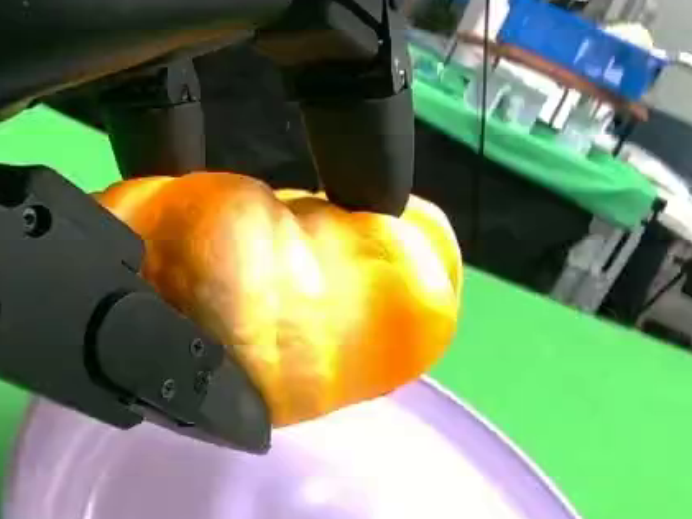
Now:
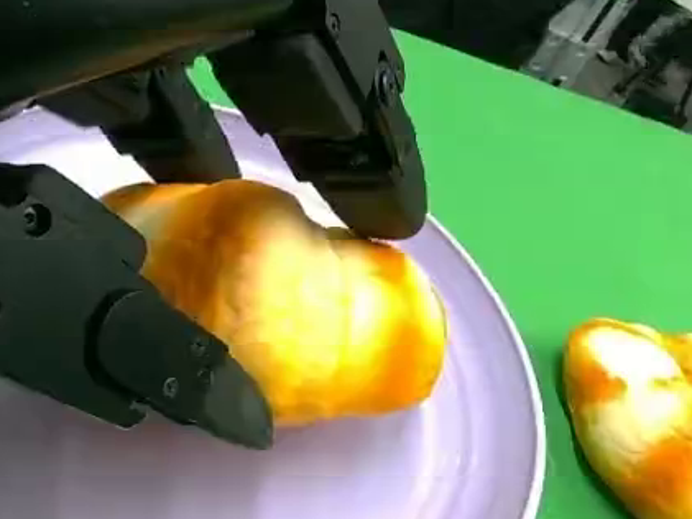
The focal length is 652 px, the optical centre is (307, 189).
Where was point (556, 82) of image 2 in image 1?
[579, 309]
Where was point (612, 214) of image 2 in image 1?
[669, 446]
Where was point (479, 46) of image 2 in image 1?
[501, 274]
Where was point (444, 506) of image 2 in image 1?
out of view
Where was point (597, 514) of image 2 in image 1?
out of view
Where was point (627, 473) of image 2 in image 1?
out of view
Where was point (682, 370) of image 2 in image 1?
out of view
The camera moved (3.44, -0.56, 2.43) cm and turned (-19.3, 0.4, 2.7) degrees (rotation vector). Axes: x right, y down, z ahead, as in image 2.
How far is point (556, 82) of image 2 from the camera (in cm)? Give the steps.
In image 1: (579, 309)
Lens distortion: small
Corrected for the turn = (579, 309) rotated by (19.3, -0.4, -2.7) degrees = (573, 74)
Disparity in x = 573 - 556 = 17 px
Pixels from centre = 573 - 307 = 266 px
Depth = (focal length · move right - pixels from centre · move ahead) / disparity = (652 · 3.44 - 266 · 2.43) / 17 = (2242.88 - 646.38) / 17 = 1596.5 / 17 = 93.9 cm
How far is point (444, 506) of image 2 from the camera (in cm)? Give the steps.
In image 1: out of view, so can't triangulate
Depth ≈ 18.0 cm
